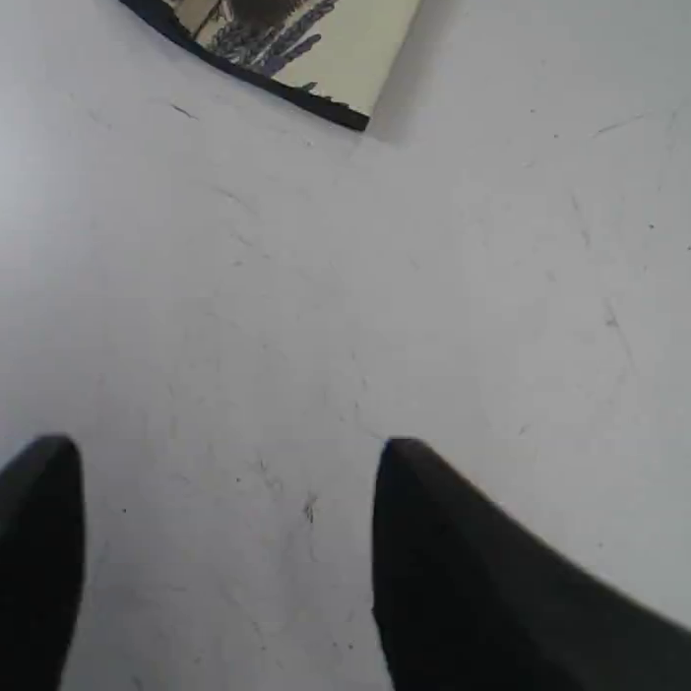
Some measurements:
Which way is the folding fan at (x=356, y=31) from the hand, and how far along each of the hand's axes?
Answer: right by 1.5 inches, up by 2.0 inches, forward by 6.8 inches
